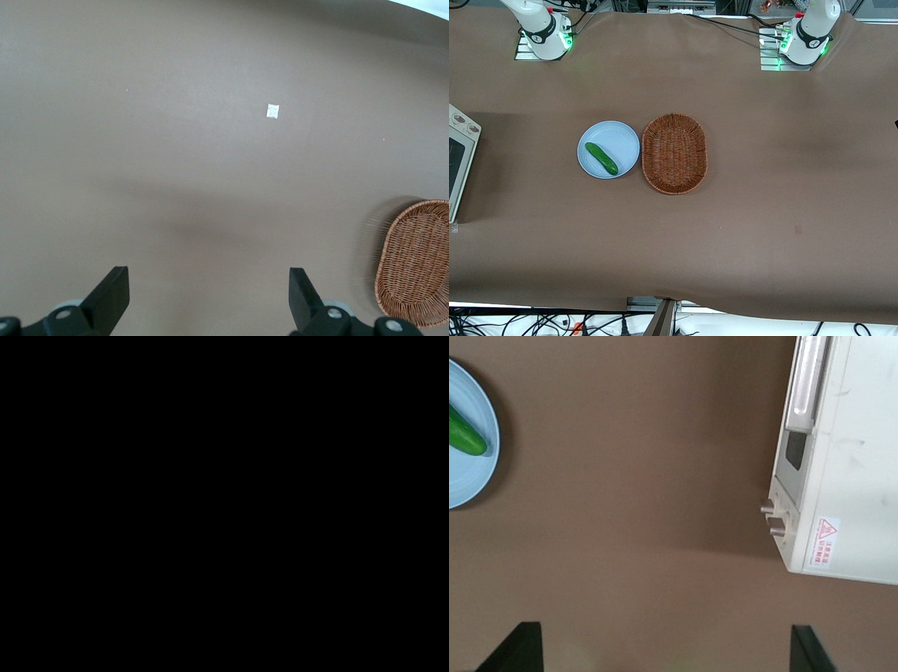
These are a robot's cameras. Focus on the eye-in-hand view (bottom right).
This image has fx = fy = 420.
Input: Per the end effector's camera, does it need to go up or down to point at the silver bar handle at <810, 356>? Format: JSON
Output: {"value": "up"}
Input: Forward gap along the approach axis between gripper tips and the silver bar handle at <810, 356>? Measure in centimetres. Format: JSON
Output: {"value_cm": 25.3}
Input: Does the silver bar handle at <810, 356> lie on the left-hand or right-hand side of the gripper? Format: JSON
Output: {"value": "right"}
